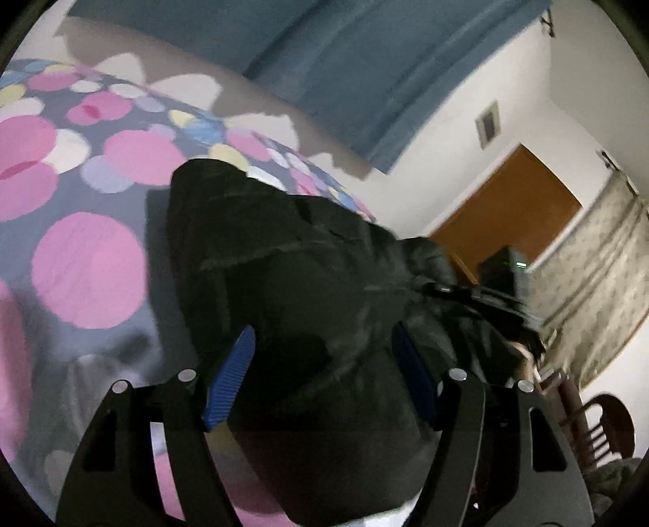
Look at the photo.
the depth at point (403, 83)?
Approx. 739 mm.
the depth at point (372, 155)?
Approx. 1015 mm.
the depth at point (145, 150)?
Approx. 283 mm.
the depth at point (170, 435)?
Approx. 43 mm.
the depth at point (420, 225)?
Approx. 2112 mm.
